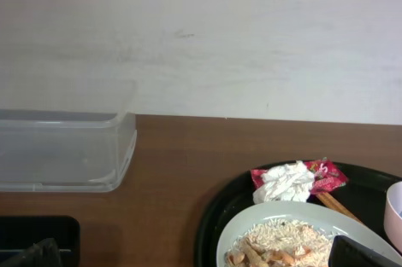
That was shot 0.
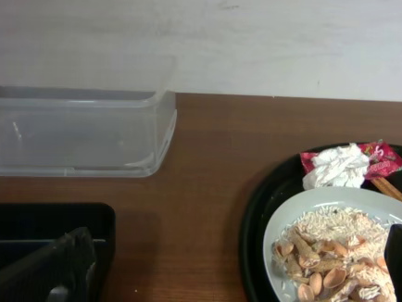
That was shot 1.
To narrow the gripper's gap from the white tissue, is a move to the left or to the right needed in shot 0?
right

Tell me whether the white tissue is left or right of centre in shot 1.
right

